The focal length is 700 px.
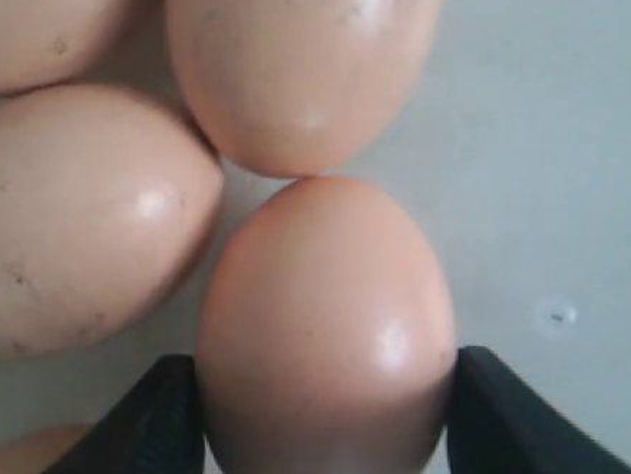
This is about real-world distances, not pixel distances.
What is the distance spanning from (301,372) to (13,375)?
0.087 m

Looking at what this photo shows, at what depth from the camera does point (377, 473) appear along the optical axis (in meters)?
0.102

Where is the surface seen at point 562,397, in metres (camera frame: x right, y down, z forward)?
(0.051, 0.033, 0.149)

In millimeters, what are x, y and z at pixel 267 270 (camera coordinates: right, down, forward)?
(-7, 5, 104)

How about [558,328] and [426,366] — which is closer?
[426,366]

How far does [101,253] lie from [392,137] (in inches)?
2.52

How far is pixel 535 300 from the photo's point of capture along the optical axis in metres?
0.146

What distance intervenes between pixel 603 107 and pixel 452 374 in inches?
2.57

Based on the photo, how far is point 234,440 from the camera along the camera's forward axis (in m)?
0.105

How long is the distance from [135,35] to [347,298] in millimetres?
59

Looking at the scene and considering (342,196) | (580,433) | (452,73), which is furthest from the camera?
(452,73)

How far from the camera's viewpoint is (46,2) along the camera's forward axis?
0.101 metres

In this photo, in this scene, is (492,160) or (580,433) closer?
(580,433)

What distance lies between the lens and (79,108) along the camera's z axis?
0.343 feet

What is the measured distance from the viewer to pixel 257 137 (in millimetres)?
103

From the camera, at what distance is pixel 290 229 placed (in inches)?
4.20

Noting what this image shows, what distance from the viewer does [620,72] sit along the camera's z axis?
0.450 ft

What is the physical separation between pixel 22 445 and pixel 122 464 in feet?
0.169

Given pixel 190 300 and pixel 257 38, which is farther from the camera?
pixel 190 300

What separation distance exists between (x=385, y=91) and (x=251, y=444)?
55 millimetres

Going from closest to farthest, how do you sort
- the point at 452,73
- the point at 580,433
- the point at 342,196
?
the point at 580,433
the point at 342,196
the point at 452,73

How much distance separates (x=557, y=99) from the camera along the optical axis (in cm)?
13.9

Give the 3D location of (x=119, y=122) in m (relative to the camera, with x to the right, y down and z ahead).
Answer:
(-0.029, -0.017, 0.105)
